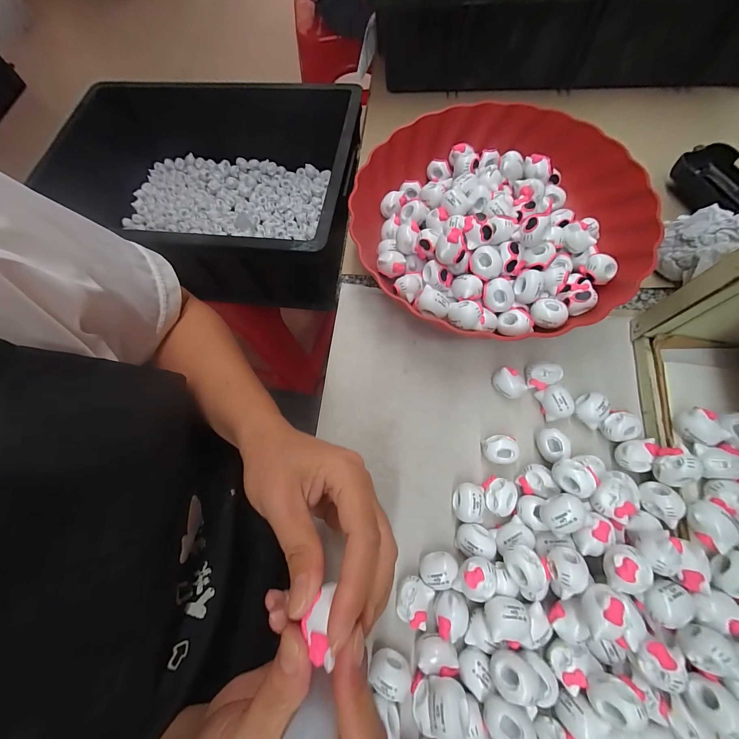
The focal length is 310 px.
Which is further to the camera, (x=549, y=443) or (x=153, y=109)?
(x=153, y=109)

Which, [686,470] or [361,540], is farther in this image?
[686,470]

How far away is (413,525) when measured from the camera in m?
0.233

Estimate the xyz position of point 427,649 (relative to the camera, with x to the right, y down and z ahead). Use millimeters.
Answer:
(36, 175, 196)

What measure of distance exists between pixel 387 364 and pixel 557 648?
0.715 ft

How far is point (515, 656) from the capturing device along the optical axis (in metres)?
0.179

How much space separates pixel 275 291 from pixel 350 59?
0.856m

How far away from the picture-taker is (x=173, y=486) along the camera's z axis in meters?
0.203

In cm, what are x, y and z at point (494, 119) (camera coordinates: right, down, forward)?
(12.2, -24.5, 30.7)

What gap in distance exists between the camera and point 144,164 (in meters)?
0.698

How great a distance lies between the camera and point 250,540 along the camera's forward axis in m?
0.259

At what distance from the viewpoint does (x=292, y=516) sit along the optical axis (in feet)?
0.516

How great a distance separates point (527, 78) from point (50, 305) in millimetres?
498

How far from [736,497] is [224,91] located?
876mm

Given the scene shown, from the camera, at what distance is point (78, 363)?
16.4cm

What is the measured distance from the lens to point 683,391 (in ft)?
0.796

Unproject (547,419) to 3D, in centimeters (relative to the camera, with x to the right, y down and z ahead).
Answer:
(13.9, 3.9, 24.6)

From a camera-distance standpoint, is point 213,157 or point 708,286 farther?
point 213,157

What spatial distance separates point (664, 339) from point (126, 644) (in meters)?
0.418

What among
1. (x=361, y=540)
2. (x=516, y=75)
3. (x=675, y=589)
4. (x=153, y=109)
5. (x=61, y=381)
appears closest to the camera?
(x=361, y=540)

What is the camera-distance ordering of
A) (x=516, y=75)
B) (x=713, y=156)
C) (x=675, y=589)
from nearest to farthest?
1. (x=675, y=589)
2. (x=713, y=156)
3. (x=516, y=75)

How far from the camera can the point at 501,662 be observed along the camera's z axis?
180mm

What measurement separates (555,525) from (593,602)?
0.039 metres
